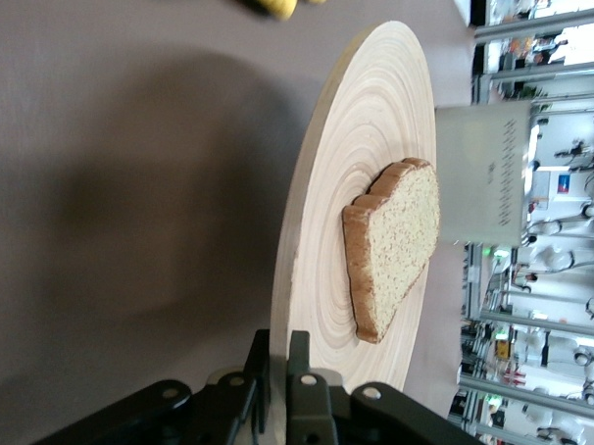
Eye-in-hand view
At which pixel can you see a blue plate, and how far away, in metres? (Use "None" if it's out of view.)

None

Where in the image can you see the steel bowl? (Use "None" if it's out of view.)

None

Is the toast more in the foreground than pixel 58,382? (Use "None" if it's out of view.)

no

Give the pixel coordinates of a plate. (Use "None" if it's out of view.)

331,239

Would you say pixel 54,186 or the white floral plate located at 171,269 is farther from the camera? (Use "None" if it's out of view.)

None

